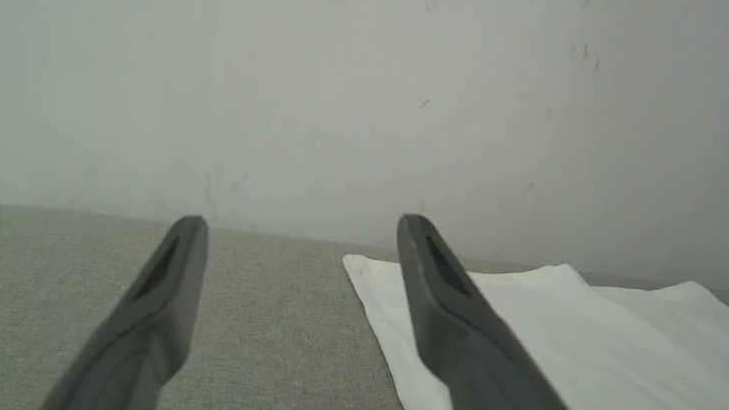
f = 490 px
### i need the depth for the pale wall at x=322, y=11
496 mm

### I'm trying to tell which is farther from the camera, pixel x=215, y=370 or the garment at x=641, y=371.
the garment at x=641, y=371

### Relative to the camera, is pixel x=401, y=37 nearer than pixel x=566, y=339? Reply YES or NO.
NO

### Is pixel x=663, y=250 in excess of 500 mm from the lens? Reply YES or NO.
YES

